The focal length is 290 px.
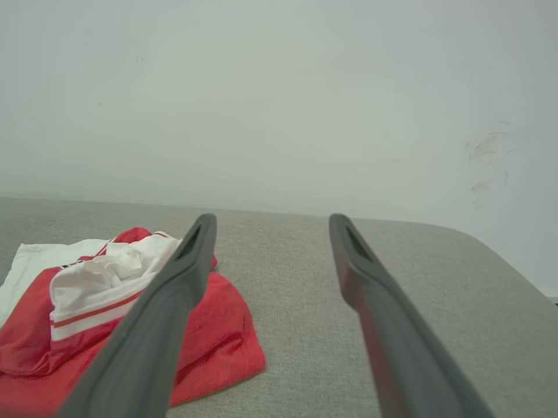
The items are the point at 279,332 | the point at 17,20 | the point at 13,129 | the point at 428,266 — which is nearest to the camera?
the point at 279,332

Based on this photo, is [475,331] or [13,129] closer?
[475,331]

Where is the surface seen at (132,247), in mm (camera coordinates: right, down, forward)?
(-143, 37, 274)

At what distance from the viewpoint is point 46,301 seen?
7.53 inches

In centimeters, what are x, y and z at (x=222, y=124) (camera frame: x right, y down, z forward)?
(-12.1, -18.1, 60.4)

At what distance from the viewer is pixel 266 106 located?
587mm

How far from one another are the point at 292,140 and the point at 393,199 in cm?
27.2

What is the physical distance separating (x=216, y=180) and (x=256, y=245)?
31.1 centimetres

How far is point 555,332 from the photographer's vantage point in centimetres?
29.7

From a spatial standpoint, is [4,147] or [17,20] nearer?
[17,20]

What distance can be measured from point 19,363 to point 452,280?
1.406ft

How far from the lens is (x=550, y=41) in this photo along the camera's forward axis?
529mm

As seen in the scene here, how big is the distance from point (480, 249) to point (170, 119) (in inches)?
24.67

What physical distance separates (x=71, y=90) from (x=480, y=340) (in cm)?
80.6

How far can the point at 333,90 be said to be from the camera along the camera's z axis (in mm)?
574

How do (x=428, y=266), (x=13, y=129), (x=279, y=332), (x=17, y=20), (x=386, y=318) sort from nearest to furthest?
(x=386, y=318), (x=279, y=332), (x=428, y=266), (x=17, y=20), (x=13, y=129)

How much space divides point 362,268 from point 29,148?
84.3cm

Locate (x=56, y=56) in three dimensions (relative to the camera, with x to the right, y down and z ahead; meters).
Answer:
(-0.460, -0.318, 0.554)

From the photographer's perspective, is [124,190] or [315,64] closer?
[315,64]

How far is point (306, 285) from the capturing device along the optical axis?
321mm

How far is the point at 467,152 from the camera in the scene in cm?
62.1

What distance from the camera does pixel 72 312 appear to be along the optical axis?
19.4cm

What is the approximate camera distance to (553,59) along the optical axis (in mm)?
543
